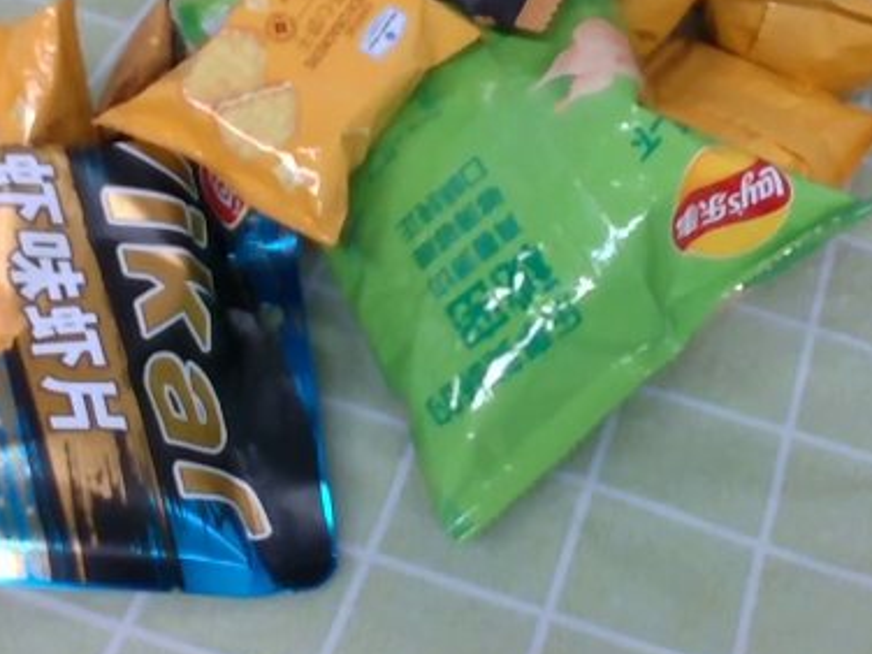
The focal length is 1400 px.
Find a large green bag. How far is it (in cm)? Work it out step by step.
Location: (553, 235)
Endpoints: (425, 82), (661, 368)
Apparent size = sqrt((661 - 425)**2 + (368 - 82)**2) = 371 px
True size ~ 9.9 cm
Depth = focal length * true size / apparent size = 1400 * 9.9 / 371 = 37.4 cm
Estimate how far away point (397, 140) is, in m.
0.379
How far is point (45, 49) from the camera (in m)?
0.372
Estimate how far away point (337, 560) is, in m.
0.360
